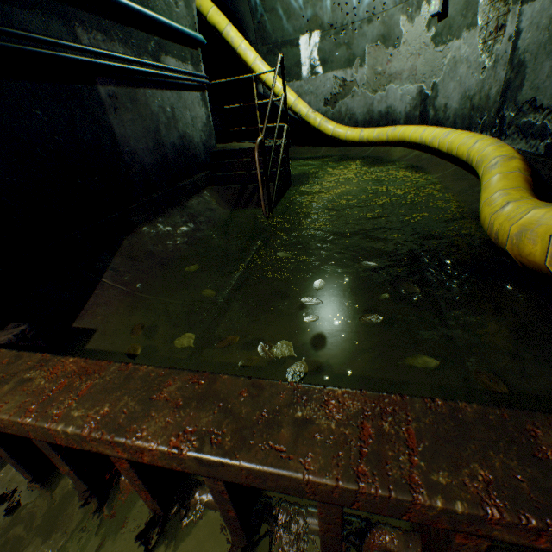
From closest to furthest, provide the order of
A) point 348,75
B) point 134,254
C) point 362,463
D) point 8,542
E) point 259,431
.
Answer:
1. point 362,463
2. point 259,431
3. point 8,542
4. point 134,254
5. point 348,75

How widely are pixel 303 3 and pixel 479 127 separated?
5862 mm

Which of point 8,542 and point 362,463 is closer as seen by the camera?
point 362,463

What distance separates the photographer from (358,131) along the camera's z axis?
25.4 feet

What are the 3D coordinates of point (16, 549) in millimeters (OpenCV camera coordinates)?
(-962, 1016, 1024)

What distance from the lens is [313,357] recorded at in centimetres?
185

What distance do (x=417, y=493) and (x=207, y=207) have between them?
4115 millimetres

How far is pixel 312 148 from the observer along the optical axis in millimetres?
8844

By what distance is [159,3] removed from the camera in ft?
11.7

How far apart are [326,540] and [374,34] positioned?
365 inches

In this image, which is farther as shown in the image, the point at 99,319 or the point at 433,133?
the point at 433,133

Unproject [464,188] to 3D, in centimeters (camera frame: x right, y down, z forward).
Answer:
(260, -121, 380)

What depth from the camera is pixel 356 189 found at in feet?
18.0

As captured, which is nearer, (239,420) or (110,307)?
(239,420)

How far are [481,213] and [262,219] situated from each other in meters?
2.59

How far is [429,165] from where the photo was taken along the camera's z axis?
17.6ft

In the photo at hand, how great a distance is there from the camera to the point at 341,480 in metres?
0.58

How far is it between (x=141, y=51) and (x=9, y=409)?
4069 millimetres

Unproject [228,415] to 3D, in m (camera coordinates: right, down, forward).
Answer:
(-0.13, 0.37, 0.74)

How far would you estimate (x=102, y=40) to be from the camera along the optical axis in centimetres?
280

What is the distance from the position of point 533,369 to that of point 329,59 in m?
9.08

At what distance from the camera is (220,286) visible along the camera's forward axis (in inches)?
99.3

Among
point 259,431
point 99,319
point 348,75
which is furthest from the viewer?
point 348,75
